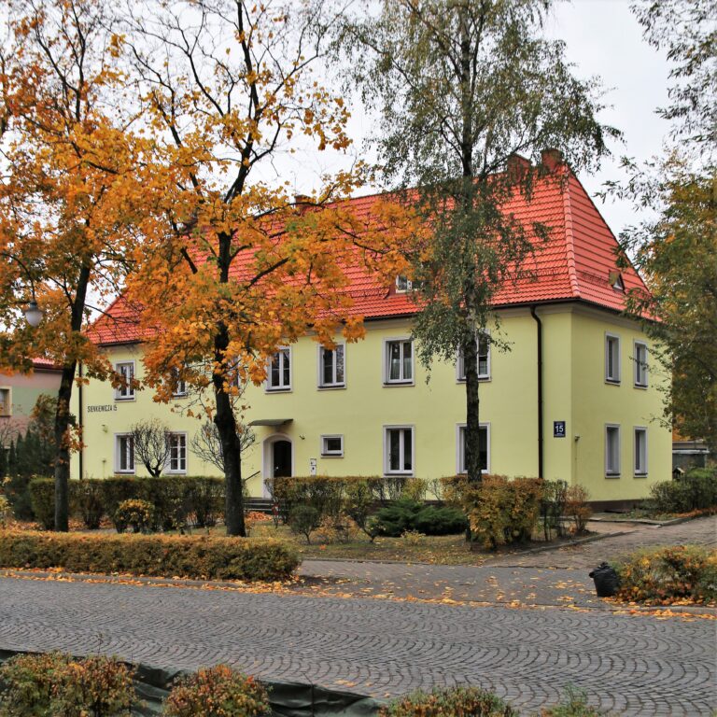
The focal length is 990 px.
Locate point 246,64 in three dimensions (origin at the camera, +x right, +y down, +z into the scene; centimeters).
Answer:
(-210, -548, 1856)

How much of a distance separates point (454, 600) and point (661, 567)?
2.81 metres

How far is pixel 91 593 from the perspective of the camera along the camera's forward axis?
1420 centimetres

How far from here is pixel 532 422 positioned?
28859 millimetres

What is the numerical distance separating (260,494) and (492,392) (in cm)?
948

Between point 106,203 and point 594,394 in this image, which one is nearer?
point 106,203

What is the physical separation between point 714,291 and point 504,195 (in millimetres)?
5161

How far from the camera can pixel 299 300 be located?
17.4 m

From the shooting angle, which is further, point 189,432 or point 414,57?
point 189,432

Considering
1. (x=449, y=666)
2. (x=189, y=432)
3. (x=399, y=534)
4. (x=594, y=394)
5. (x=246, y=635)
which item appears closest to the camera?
(x=449, y=666)

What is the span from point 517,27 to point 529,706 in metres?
15.7

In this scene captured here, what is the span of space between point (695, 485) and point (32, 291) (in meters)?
18.1

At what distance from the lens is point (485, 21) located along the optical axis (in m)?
19.7

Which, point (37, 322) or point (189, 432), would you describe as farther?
point (189, 432)

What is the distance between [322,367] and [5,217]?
49.9 feet

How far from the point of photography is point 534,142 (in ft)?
63.9

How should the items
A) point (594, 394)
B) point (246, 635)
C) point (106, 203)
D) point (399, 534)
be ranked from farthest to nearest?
point (594, 394) → point (399, 534) → point (106, 203) → point (246, 635)

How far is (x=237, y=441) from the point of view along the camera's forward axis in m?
19.2

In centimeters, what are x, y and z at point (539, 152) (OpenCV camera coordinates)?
(357, -407, 1966)

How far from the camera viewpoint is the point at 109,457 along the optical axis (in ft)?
128

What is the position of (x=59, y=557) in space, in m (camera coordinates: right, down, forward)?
(-5.33, 3.55, 17.73)

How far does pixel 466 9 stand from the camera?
19.7m

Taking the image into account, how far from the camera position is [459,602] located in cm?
1323
